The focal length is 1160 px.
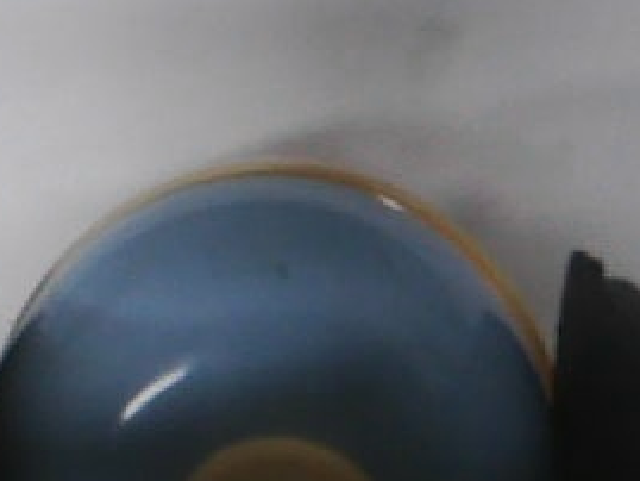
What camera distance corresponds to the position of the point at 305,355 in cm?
9.9

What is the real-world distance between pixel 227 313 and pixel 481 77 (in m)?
0.096

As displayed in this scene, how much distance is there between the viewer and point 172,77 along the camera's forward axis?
0.183 meters

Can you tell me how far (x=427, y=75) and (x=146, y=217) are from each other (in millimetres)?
87

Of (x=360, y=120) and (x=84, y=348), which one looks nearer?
(x=84, y=348)

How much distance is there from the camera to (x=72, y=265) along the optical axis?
0.108 meters

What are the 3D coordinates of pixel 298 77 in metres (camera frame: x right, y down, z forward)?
(-0.003, -0.026, 0.183)

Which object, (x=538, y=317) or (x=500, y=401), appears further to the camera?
(x=538, y=317)

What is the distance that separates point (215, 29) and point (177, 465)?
0.099m

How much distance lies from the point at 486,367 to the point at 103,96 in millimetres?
98

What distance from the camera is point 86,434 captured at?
100mm

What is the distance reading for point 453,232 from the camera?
0.601ft

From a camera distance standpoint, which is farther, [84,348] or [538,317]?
[538,317]

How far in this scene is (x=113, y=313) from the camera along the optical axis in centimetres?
10.1

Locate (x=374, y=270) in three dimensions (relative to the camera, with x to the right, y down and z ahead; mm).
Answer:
(5, 3, 103)

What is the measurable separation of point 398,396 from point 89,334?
27mm

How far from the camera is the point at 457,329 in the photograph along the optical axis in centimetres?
10.4

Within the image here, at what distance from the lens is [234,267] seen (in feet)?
0.330

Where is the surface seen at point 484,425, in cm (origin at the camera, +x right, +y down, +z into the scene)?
(1.4, 1.5, 10.3)

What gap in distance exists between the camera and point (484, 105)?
18.4 centimetres
